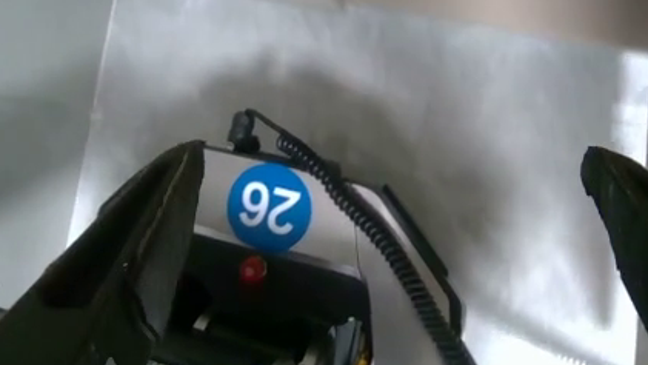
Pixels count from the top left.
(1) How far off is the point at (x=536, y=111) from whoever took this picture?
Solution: Depth: 0.69 metres.
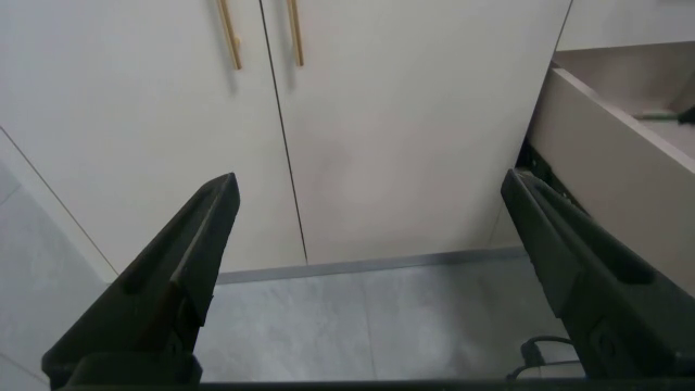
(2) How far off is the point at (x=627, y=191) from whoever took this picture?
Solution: Depth: 0.42 metres.
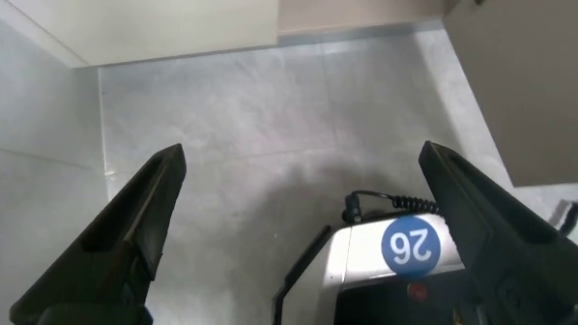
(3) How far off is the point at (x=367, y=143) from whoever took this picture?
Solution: Depth: 0.77 metres.
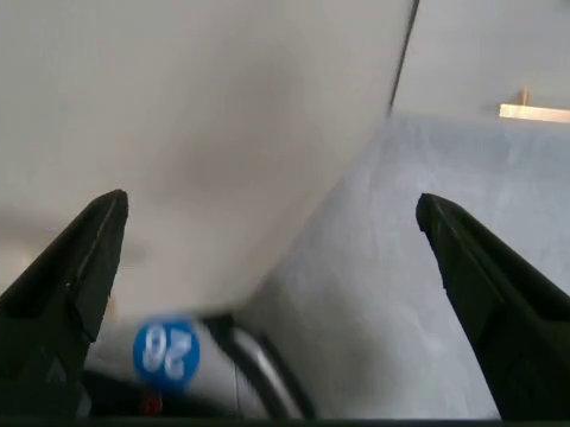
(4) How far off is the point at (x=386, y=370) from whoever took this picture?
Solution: Depth: 0.68 metres.
